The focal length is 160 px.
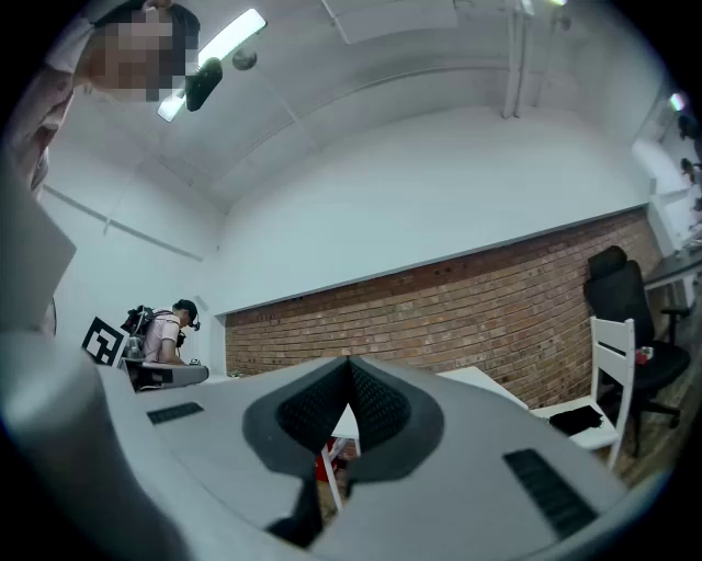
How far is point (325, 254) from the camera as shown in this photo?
1.206m

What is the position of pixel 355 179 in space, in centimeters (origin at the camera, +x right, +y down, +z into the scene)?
(2.5, -86.1, 131.2)

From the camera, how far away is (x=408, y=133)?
126.6 centimetres

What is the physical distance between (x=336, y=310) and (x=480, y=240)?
3.545 feet

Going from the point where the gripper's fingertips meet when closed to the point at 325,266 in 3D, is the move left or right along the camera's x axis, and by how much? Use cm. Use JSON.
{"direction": "left", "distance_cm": 19.4}

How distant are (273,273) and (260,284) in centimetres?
18.1

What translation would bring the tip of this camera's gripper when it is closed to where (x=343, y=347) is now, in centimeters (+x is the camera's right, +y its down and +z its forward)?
(-5.8, 44.5, 100.3)

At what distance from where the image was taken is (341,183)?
1357 millimetres

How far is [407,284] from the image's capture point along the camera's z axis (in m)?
1.072

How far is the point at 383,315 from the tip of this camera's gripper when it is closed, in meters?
1.013

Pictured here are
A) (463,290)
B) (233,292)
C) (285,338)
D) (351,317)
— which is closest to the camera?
(463,290)

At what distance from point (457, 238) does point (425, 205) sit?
322 millimetres

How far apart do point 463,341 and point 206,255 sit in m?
2.865

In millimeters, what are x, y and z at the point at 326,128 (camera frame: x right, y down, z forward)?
(-296, -1657, 1448)

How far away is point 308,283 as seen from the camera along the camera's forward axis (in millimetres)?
1192

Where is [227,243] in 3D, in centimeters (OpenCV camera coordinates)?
(-166.9, -45.1, 186.2)

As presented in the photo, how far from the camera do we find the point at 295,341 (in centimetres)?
126.6

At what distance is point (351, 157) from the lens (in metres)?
1.423

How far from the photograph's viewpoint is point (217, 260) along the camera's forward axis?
1868 millimetres

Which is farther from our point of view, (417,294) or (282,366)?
(282,366)

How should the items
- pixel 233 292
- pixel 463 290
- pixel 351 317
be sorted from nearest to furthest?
pixel 463 290
pixel 351 317
pixel 233 292

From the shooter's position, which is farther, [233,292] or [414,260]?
[233,292]

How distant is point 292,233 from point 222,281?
1.161m

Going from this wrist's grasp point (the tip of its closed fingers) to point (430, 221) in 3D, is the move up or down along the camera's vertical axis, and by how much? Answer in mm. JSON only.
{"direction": "up", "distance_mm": 415}

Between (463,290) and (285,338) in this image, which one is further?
(285,338)

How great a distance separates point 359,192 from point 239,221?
168.5cm

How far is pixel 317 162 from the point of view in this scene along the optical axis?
1.599m
